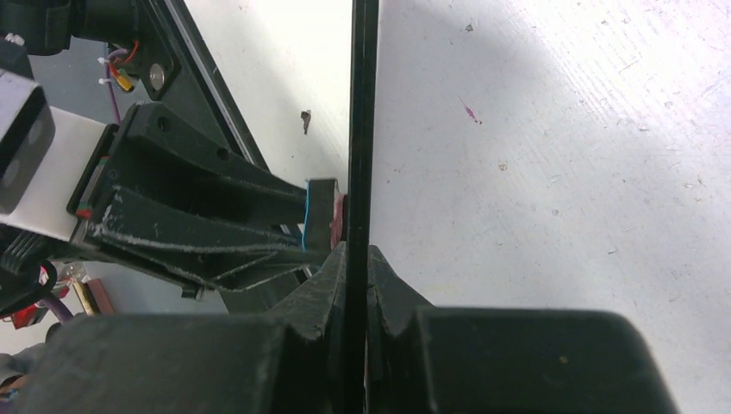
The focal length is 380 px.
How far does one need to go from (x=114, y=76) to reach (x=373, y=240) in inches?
16.56

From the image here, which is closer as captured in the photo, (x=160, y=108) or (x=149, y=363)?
(x=149, y=363)

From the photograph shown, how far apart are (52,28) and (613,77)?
0.485 m

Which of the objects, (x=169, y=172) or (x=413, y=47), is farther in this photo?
(x=413, y=47)

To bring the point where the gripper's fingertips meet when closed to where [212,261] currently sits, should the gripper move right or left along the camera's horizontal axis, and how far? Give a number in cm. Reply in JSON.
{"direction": "left", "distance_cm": 7.9}

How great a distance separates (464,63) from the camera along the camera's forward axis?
0.817ft

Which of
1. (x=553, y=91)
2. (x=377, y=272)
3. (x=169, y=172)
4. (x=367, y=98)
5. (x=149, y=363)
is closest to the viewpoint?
(x=149, y=363)

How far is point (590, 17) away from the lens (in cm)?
20.7

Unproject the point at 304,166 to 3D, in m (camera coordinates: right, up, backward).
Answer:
(-0.053, 0.037, -0.347)

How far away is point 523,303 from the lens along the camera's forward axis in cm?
25.4

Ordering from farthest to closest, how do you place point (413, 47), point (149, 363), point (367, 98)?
point (413, 47)
point (367, 98)
point (149, 363)

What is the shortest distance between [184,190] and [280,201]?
0.169 ft

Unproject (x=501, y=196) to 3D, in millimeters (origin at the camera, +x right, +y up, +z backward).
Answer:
(93, 7, -251)

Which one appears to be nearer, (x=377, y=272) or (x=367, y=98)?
(x=367, y=98)

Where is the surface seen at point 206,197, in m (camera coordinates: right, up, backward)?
(-0.088, 0.005, -0.211)

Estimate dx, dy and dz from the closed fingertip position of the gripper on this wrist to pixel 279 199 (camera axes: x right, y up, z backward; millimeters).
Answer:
(-44, 22, -62)

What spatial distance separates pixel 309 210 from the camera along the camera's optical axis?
0.180 metres

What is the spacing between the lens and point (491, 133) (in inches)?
9.73

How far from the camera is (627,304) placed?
22.0 centimetres

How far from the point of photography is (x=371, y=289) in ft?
0.321

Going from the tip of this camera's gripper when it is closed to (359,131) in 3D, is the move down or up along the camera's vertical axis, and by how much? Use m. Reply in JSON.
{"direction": "up", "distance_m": 0.036}

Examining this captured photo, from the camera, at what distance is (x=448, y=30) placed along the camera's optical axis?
0.251m

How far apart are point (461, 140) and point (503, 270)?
95mm

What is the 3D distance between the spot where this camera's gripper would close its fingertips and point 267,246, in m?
0.065

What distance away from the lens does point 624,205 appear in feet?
0.698

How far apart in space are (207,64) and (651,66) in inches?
15.37

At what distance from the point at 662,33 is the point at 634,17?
1.6cm
